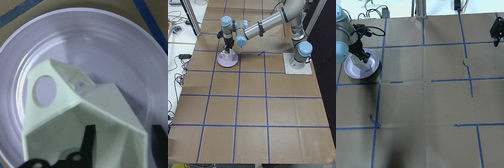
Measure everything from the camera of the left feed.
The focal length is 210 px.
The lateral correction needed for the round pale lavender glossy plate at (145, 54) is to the right.
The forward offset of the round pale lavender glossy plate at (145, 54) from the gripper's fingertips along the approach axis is 2.3 in.
